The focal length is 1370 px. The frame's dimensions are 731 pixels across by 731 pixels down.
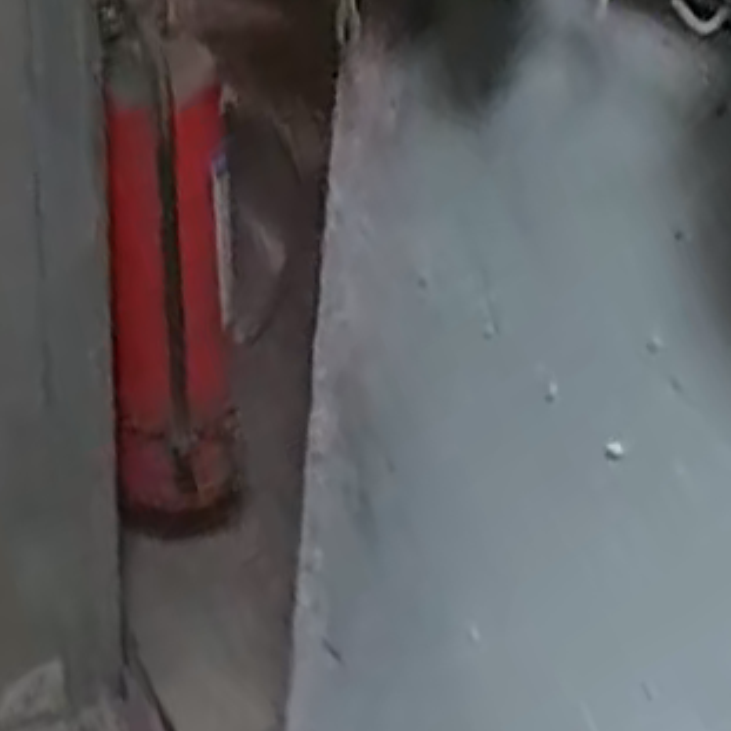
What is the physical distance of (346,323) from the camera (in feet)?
2.44

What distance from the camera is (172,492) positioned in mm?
1527

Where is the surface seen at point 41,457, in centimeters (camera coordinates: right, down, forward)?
(-34.5, 9.8, 146.7)

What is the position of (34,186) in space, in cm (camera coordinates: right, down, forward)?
(-29.3, -15.8, 122.0)

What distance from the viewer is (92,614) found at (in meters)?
1.55

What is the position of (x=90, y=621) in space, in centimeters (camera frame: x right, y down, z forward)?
(-31.0, 28.9, 155.0)

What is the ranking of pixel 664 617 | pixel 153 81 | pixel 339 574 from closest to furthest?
pixel 664 617 → pixel 339 574 → pixel 153 81

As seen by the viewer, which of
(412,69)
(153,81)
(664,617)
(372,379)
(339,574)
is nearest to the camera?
(664,617)

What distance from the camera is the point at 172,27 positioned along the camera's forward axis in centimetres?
131.3

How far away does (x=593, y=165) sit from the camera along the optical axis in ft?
1.77

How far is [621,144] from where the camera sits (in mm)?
521

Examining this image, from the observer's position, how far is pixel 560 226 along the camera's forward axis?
22.49 inches

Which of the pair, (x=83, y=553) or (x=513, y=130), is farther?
(x=83, y=553)

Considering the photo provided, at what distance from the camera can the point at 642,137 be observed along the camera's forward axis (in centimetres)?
51.1

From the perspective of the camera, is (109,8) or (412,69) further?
(109,8)

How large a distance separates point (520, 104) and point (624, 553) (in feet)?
0.63

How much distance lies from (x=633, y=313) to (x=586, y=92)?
0.288ft

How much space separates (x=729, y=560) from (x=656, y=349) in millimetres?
85

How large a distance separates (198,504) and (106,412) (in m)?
0.16

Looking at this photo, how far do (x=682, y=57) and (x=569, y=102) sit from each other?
64 mm

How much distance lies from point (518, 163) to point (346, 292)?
0.18m

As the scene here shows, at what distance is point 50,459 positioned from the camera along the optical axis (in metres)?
1.48

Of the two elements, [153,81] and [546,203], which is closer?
[546,203]
